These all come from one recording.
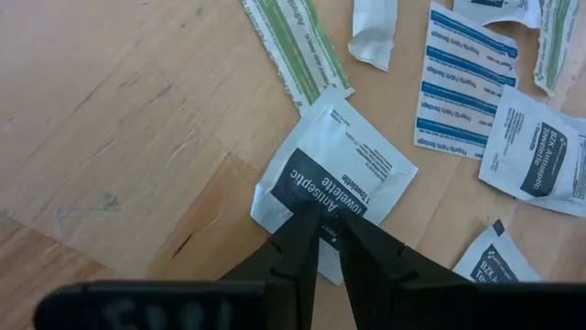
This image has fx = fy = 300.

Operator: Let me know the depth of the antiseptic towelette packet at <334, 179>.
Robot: The antiseptic towelette packet at <334, 179> lies at roughly 110 mm from the camera.
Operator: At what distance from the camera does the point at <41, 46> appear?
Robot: The depth of the point at <41, 46> is 80 mm.
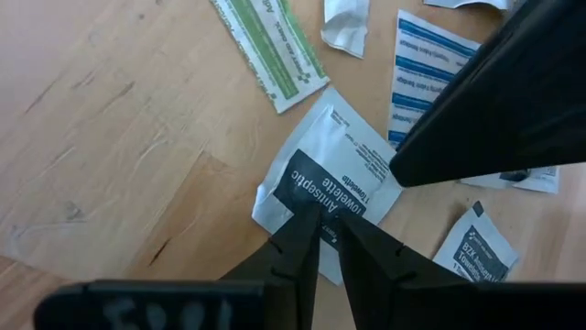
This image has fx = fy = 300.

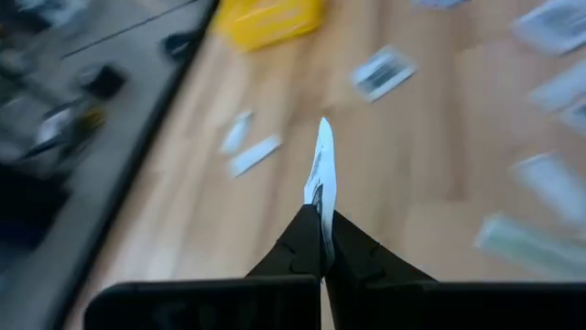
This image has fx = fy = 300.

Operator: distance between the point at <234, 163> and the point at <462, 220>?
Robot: The point at <234, 163> and the point at <462, 220> sit about 234 mm from each other.
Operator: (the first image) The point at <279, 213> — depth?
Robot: The distance from the camera to the point at <279, 213> comes out to 103 mm.
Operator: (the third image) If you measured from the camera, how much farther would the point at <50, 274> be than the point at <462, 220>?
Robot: Subtracting the depth of the point at <462, 220> from that of the point at <50, 274> gives 1652 mm.
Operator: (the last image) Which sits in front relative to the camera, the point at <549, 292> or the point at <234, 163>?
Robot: Between the point at <234, 163> and the point at <549, 292>, the nearer to the camera turns out to be the point at <549, 292>.
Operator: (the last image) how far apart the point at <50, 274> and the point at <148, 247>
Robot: A straight line from the point at <50, 274> to the point at <148, 247> would be 2138 mm long.
